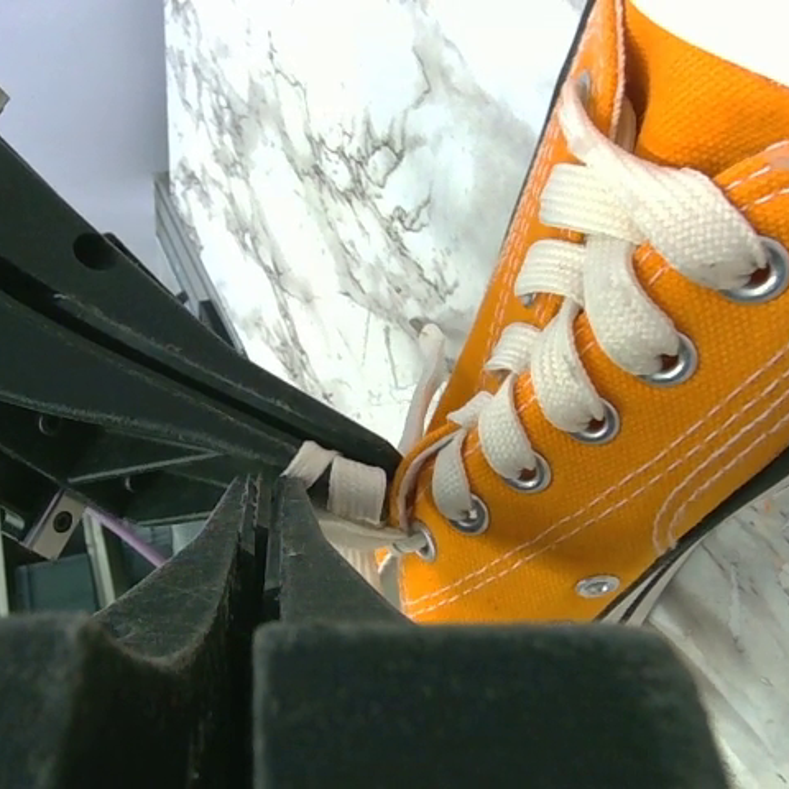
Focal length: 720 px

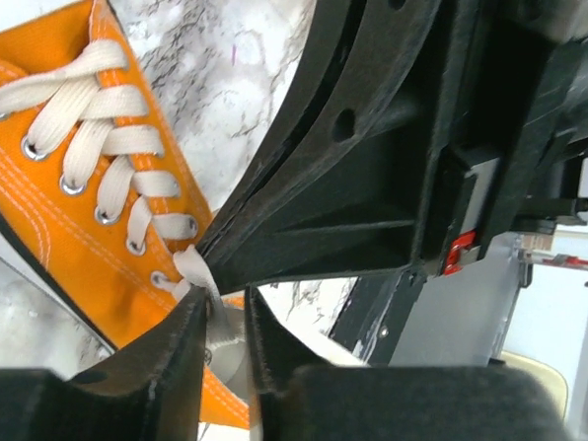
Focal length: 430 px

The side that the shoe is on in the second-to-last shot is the right.
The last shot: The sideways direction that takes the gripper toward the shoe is left.
